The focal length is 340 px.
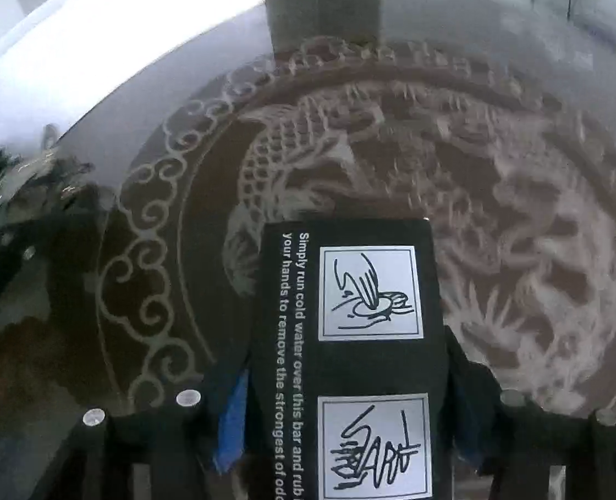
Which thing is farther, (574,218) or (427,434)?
(574,218)

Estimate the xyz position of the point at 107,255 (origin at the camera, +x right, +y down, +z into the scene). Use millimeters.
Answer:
(-104, 3, 154)

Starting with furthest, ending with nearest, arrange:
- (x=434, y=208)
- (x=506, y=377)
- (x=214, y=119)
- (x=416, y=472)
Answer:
(x=214, y=119)
(x=434, y=208)
(x=506, y=377)
(x=416, y=472)

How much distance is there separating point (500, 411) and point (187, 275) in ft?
0.419

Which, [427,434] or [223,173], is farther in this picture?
[223,173]

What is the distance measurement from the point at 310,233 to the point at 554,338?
10.7 centimetres

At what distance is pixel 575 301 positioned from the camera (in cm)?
11.3

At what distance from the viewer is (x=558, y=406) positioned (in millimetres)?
95

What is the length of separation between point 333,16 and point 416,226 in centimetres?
25.3

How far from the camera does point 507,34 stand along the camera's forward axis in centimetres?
23.3

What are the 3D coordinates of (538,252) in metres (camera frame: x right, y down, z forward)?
(0.102, 0.001, 0.127)

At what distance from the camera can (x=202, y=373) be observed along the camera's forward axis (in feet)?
0.395

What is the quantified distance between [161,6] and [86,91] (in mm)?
102

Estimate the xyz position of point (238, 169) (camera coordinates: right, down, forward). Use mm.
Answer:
(-36, -41, 169)

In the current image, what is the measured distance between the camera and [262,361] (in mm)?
99

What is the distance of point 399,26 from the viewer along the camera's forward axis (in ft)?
0.789

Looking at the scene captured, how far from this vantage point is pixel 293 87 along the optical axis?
0.659 feet

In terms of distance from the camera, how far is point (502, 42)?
223 millimetres

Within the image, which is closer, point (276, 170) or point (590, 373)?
point (590, 373)

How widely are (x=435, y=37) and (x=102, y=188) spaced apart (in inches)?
10.69

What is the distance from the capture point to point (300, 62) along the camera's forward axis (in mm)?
217

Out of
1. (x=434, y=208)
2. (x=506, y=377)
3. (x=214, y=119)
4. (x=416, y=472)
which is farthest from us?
(x=214, y=119)

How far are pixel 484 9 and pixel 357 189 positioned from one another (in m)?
0.310
